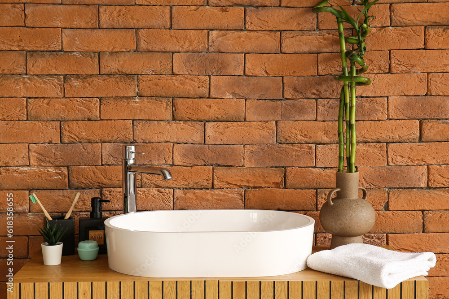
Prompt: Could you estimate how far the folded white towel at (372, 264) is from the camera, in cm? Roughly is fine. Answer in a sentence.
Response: Relative to the camera, the folded white towel at (372, 264) sits at a depth of 129 cm.

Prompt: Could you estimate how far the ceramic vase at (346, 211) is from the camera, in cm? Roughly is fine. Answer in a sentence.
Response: Relative to the camera, the ceramic vase at (346, 211) sits at a depth of 146 cm.

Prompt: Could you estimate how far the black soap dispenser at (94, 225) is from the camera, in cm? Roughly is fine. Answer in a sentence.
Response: Relative to the camera, the black soap dispenser at (94, 225) sits at a depth of 152 cm.

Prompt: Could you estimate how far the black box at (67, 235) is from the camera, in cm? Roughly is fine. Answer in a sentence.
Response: Relative to the camera, the black box at (67, 235) sits at a depth of 150 cm.

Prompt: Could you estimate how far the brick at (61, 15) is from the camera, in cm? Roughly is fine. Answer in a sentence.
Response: Relative to the camera, the brick at (61, 15) sits at a depth of 162 cm.

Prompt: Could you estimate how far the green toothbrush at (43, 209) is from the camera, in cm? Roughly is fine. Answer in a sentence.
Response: Relative to the camera, the green toothbrush at (43, 209) sits at a depth of 151 cm.

